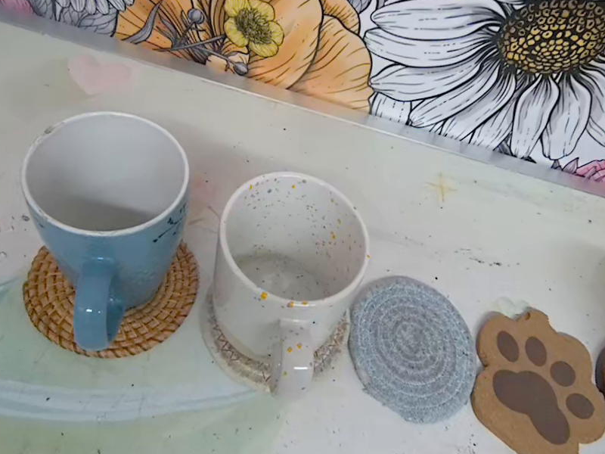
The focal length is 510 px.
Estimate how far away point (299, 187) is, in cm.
33.0
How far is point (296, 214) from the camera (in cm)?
34.9
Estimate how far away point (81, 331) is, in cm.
25.1
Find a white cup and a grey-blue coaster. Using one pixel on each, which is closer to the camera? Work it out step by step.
White cup: at (267, 319), depth ≈ 28.5 cm
Grey-blue coaster: at (413, 354), depth ≈ 39.0 cm
Compare the depths: 28.5 < 39.0
Closer: white cup
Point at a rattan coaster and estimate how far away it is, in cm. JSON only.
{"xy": [146, 326], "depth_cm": 34.1}
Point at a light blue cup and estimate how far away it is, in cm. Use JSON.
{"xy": [106, 168], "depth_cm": 31.5}
